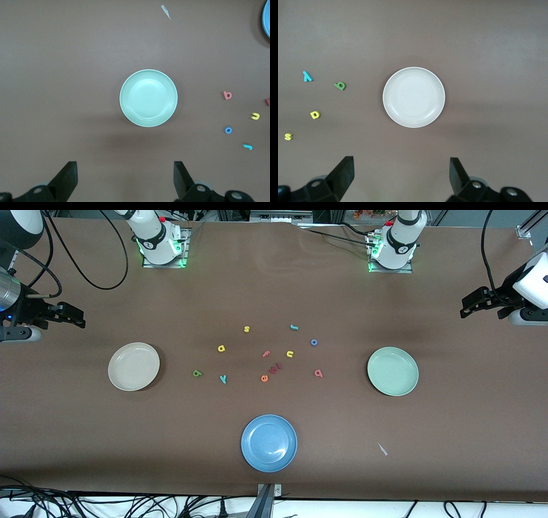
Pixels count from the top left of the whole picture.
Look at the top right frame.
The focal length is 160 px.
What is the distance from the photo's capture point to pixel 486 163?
0.598 meters

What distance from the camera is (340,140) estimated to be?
0.574m

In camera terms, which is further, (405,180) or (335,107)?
(405,180)

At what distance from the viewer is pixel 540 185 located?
61.7cm

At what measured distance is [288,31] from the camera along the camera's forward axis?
1.623 ft

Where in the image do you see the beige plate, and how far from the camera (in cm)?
(414,97), 53.8 cm

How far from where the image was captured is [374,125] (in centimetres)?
56.3

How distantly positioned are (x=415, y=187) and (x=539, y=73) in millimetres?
590

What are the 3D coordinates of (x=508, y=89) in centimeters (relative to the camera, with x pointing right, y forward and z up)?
(31.7, 54.1, 4.1)

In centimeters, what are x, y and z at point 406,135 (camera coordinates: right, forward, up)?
(-2.7, 57.2, -11.9)

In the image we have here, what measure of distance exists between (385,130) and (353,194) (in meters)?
0.295

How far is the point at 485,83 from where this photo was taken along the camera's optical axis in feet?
1.757

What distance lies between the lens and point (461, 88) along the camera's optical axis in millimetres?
539

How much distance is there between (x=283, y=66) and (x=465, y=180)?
24.76 inches

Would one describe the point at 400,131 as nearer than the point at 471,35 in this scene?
No

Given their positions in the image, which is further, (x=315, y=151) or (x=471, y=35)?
(x=315, y=151)

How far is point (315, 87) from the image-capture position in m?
0.533

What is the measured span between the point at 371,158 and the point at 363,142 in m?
0.067
